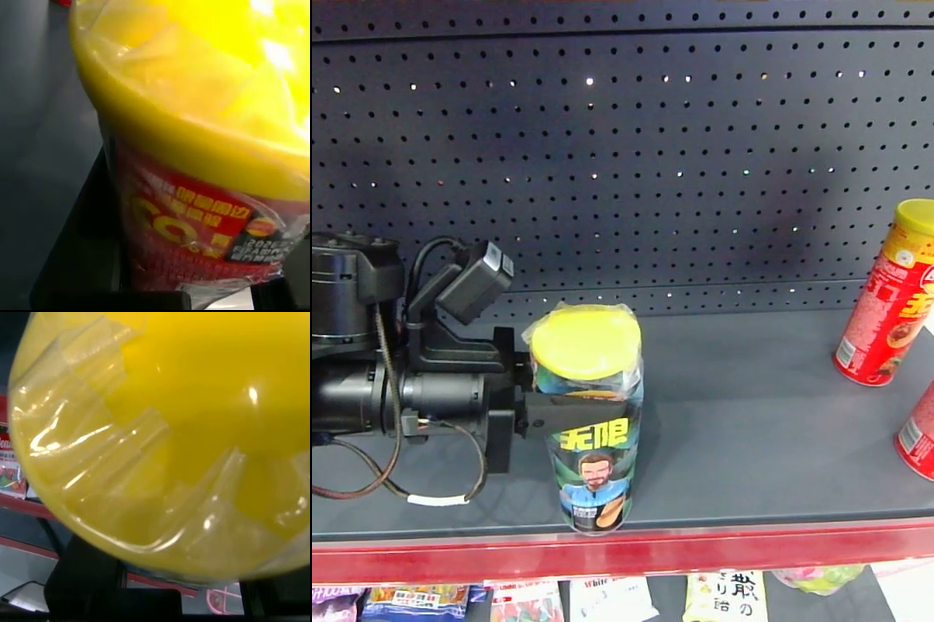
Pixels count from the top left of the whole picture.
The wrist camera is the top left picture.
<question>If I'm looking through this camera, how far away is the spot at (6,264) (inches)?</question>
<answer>Around 8.4 in.</answer>
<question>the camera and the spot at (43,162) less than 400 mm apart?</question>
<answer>Yes.</answer>
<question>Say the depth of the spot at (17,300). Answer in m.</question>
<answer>Around 0.203 m.</answer>
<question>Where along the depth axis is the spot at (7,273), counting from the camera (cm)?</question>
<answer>Around 21.1 cm.</answer>
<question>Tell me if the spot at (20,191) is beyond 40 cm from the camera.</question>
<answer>No.</answer>
